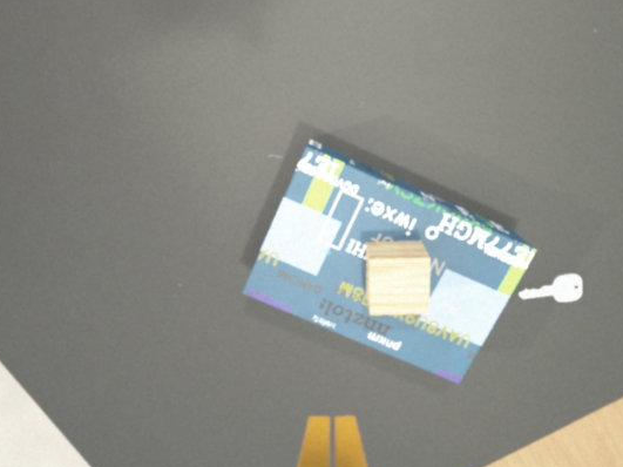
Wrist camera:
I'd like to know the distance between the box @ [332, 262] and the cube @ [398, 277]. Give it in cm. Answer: 5.8 centimeters.
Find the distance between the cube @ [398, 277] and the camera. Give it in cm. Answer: 34.0 centimeters.
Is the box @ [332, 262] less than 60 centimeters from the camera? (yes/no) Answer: Yes.
